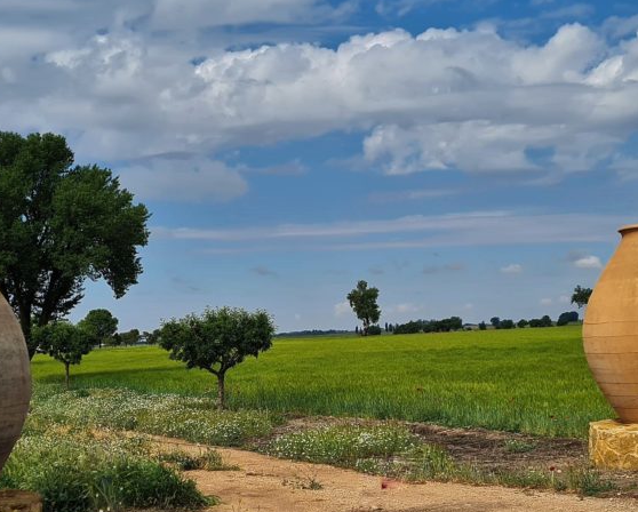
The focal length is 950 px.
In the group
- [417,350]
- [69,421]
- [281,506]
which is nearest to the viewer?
[281,506]

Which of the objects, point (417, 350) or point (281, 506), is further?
point (417, 350)

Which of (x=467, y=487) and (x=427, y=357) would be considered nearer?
(x=467, y=487)

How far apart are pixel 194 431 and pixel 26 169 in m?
28.4

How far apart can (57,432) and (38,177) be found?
27.5m

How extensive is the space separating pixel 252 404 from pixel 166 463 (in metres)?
9.24

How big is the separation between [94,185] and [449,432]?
2916cm

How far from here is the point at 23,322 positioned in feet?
139

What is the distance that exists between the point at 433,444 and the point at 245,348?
8.42 metres

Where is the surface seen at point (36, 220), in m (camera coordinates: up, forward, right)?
(1.61, 42.14, -12.70)

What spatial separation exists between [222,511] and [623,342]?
588cm

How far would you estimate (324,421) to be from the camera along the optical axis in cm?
1869

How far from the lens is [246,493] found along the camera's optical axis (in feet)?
36.4

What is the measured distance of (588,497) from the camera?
34.6 ft

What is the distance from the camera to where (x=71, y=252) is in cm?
4056

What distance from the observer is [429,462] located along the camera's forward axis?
12765 mm

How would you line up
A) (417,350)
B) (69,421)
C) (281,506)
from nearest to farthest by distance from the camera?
(281,506) → (69,421) → (417,350)

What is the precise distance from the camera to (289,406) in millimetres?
21617

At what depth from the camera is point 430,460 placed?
13.0 meters

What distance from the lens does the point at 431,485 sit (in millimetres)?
11553

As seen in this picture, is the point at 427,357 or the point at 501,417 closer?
the point at 501,417

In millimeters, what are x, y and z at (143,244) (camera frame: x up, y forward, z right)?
(543, 43352, -8053)

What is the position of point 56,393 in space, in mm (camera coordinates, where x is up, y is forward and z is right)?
(-4377, 29859, -8322)
